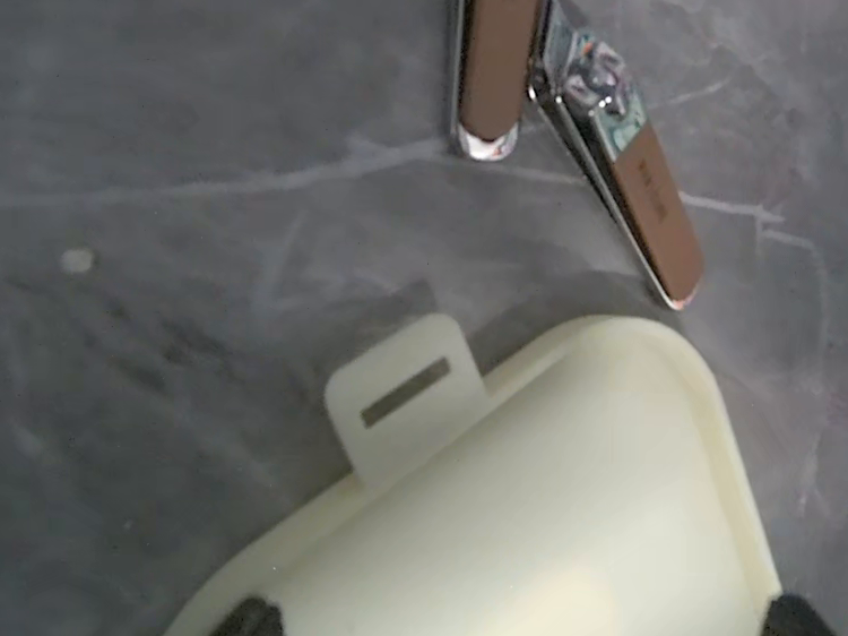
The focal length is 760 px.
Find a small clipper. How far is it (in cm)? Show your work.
Position in the image: (583, 91)
Edge pixels: (583, 171), (652, 127)
Apparent size = √((652 - 583)² + (171 - 127)²) = 82 px
Actual size ≈ 1.3 cm
Depth = focal length × actual size / apparent size = 760 × 1.3 / 82 = 12.0 cm
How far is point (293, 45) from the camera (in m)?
0.097
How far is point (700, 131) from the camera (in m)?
0.144
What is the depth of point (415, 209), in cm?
10.9
